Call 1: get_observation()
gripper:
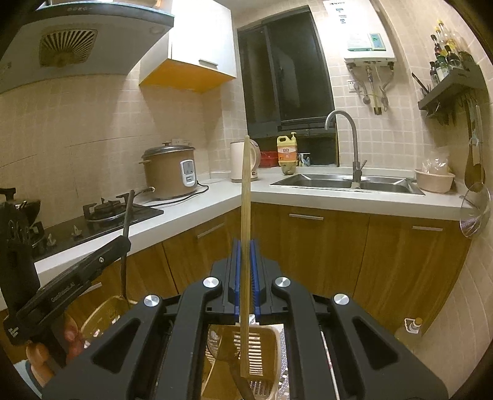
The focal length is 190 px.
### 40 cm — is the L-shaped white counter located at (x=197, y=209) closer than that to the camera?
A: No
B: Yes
A

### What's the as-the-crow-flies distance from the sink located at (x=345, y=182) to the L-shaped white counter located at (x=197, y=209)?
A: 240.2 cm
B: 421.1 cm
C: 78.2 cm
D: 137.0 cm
C

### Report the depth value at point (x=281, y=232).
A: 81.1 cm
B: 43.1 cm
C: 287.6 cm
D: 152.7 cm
A

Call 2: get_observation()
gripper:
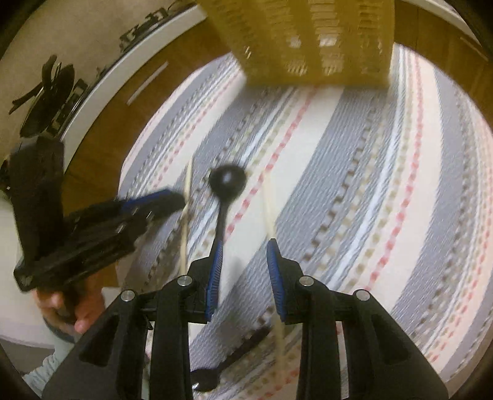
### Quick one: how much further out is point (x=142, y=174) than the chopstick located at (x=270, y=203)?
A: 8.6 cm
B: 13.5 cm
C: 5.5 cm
A

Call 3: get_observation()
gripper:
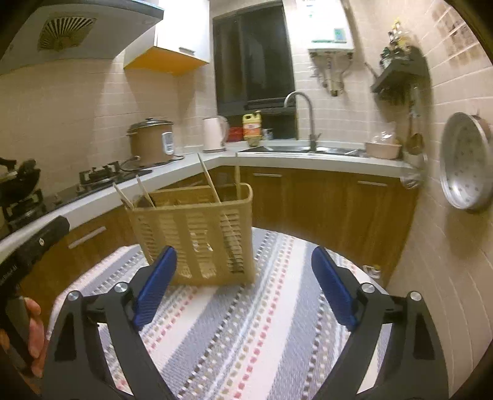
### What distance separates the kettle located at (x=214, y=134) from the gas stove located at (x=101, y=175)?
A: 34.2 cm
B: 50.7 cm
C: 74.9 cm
C

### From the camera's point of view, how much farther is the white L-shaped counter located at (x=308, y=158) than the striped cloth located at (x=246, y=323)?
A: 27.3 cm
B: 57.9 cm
B

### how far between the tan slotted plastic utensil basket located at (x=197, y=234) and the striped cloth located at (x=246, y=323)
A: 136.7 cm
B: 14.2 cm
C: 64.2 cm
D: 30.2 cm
B

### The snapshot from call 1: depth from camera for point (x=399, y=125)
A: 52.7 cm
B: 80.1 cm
B

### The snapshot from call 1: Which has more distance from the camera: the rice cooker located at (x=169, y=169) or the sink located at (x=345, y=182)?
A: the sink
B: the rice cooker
A

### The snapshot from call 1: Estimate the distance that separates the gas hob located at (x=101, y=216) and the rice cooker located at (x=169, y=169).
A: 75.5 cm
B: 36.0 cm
B

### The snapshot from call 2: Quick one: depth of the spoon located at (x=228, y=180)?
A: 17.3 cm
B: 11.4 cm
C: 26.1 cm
A

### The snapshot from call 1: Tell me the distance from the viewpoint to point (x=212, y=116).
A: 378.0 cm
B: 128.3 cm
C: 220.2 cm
B

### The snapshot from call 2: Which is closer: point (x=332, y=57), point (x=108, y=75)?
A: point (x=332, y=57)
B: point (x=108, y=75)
A

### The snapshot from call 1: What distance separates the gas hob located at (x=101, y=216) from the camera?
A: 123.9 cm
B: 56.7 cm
B

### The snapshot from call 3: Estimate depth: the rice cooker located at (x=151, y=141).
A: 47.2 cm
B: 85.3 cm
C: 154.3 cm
B

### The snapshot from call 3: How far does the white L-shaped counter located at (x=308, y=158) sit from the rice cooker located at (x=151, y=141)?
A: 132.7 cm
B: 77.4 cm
B

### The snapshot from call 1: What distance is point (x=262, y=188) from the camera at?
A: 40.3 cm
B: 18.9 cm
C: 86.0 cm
C

